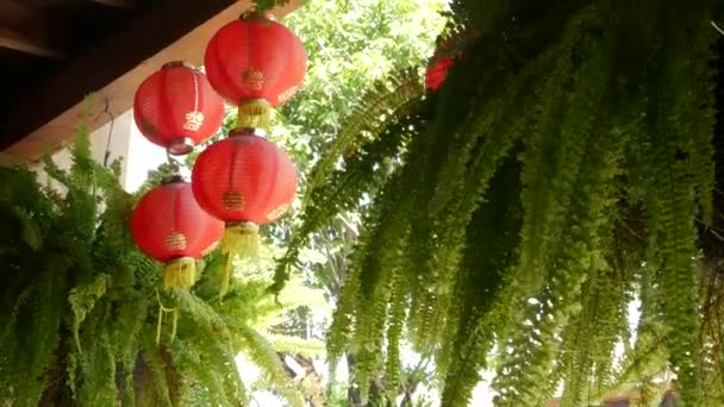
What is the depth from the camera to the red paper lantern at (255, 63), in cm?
199.3
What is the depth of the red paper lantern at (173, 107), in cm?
222.1
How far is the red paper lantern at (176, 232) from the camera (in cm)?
200.4
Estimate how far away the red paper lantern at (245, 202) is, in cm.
189.6
